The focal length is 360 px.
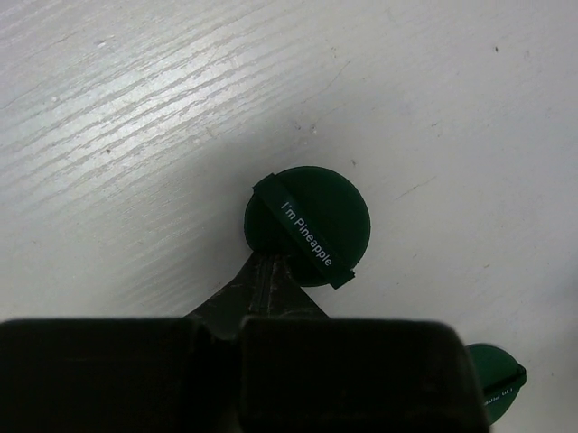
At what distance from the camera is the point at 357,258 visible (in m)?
0.14

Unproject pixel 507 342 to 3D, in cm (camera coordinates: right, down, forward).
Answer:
(12.2, 6.6, 19.0)

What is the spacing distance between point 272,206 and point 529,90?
13.3 centimetres

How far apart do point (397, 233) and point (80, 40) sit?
0.15 m

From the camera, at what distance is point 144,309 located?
146mm

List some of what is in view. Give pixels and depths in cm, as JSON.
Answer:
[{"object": "green disc", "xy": [318, 201], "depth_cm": 13.6}]

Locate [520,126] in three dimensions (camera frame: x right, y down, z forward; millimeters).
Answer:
(112, -44, 165)

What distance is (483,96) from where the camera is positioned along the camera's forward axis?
15.8 cm

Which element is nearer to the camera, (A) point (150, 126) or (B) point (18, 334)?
(B) point (18, 334)

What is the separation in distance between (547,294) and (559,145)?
0.259 feet

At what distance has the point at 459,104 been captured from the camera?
0.16 meters

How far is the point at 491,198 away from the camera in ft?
0.56

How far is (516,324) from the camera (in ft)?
0.62

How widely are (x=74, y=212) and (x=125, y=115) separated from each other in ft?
0.14

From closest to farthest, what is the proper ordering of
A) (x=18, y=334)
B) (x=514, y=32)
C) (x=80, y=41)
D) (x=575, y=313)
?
(x=18, y=334) < (x=80, y=41) < (x=514, y=32) < (x=575, y=313)

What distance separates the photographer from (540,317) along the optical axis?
19.1cm

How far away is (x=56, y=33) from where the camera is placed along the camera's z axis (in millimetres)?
120

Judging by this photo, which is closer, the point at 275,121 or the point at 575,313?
the point at 275,121
